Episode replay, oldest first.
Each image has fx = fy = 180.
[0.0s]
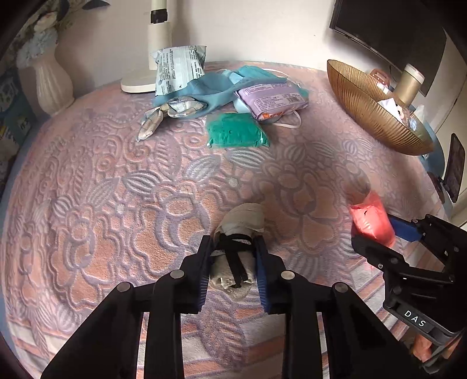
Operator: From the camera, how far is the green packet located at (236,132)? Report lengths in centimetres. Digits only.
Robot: 15.6
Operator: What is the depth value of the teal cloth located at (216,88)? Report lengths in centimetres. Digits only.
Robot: 20.7
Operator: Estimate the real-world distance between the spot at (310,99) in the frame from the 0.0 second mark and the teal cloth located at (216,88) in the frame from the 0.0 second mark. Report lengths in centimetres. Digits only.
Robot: 16.4
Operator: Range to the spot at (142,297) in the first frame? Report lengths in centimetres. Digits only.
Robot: 6.4
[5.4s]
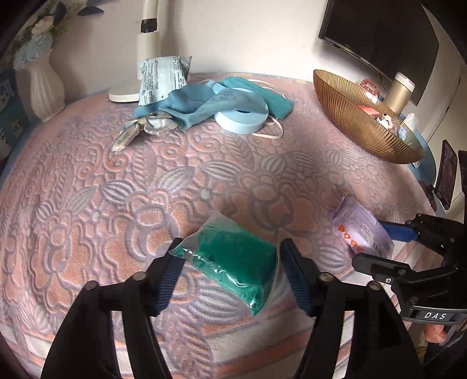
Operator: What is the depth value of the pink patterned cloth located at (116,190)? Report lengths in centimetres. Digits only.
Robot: 13.7
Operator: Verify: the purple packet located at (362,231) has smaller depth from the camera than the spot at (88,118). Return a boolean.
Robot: True
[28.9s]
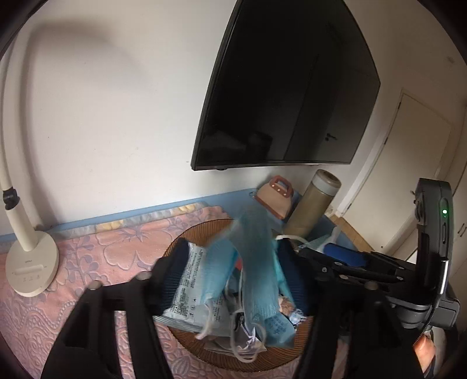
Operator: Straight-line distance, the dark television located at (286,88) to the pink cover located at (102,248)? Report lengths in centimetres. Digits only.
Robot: 46.0
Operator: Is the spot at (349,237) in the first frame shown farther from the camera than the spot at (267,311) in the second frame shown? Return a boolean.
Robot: True
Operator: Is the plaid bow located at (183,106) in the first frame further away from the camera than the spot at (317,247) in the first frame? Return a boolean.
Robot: True
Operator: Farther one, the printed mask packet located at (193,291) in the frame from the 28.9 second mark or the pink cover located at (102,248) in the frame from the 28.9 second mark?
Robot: pink cover
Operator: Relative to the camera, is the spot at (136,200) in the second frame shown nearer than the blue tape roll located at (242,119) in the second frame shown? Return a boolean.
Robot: True
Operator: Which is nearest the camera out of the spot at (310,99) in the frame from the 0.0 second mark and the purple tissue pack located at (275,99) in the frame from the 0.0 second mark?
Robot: purple tissue pack located at (275,99) in the frame from the 0.0 second mark
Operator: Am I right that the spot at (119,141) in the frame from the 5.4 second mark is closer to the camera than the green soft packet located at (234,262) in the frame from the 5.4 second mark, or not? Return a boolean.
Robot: False
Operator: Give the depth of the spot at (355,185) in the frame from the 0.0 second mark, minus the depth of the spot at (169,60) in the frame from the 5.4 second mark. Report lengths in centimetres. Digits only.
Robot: -2.6
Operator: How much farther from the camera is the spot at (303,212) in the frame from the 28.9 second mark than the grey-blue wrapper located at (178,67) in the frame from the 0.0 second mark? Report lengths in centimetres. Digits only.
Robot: 21.4
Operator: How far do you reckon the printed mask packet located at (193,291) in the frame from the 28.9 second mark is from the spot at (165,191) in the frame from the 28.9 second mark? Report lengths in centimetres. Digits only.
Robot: 27.6
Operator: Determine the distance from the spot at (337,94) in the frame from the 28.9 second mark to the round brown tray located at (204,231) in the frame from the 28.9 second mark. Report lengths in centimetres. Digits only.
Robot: 50.0
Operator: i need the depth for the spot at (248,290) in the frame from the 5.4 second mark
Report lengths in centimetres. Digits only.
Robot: 8.1
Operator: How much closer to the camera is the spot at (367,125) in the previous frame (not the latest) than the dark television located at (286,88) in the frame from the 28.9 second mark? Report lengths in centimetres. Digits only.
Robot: 11.6
